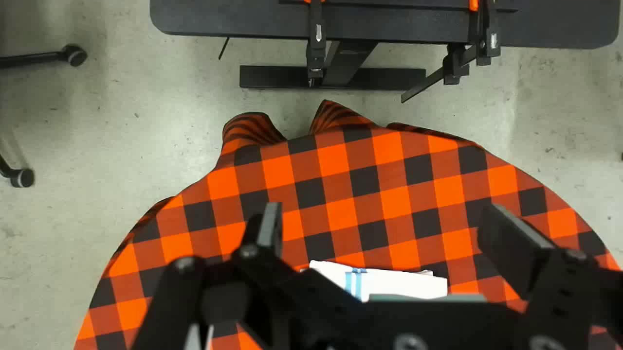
Question: Say whether pixel <469, 133> sits closer to the lens than pixel <137, 304> does. Answer yes or no.
Answer: No.

Question: Looking at this photo, what's the depth of pixel <593, 253>? Use a full sentence.
Answer: The camera's distance to pixel <593, 253> comes out to 541 mm.

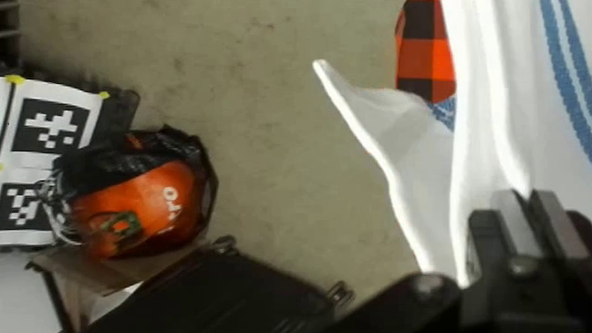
Question: Looking at this photo, what's the depth of pixel <308, 285>? Use a full sentence.
Answer: The camera's distance to pixel <308, 285> comes out to 1801 mm.

